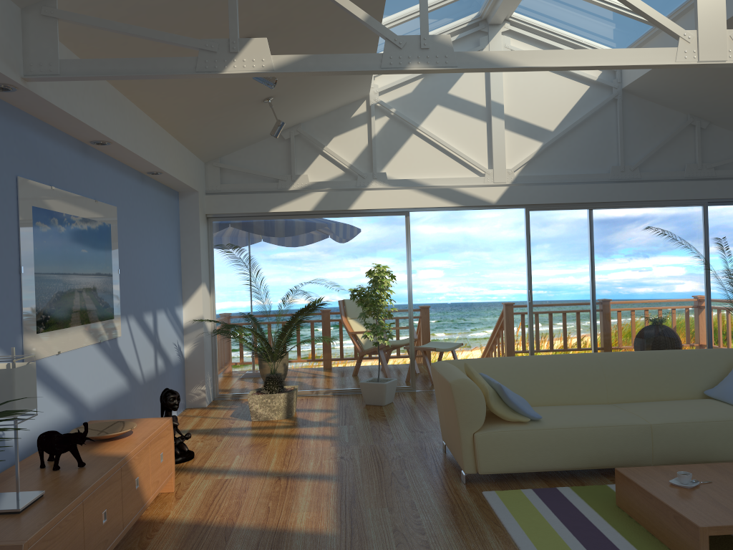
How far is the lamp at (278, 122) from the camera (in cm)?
564.3
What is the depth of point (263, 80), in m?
4.19
